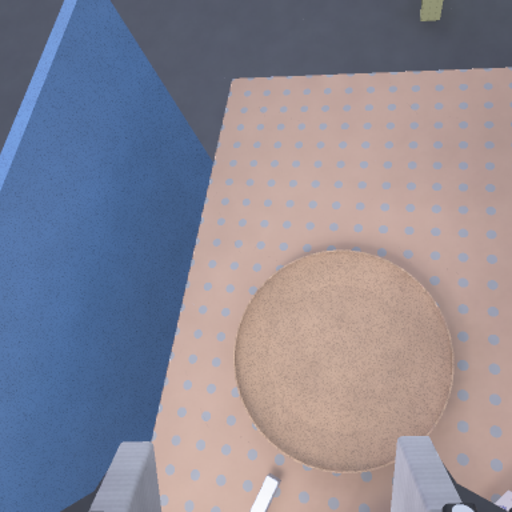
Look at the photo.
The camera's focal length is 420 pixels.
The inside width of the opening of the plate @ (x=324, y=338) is 10 in.
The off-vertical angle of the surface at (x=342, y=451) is 68°.
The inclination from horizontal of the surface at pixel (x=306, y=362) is 0°.
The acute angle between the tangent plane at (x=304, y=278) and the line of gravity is 68°.
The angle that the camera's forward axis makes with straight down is 26°.
